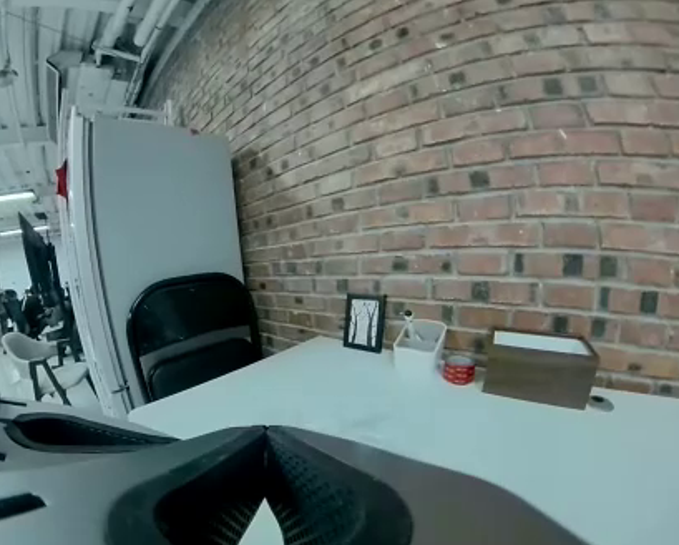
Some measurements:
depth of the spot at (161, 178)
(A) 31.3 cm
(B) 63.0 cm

(B) 63.0 cm

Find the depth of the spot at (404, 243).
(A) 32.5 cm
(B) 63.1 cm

(B) 63.1 cm

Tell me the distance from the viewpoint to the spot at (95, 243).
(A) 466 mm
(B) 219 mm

(A) 466 mm

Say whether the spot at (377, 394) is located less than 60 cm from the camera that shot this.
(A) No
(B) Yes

(B) Yes

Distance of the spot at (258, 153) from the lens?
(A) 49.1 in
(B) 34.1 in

(B) 34.1 in

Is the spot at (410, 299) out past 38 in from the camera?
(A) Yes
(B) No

(B) No

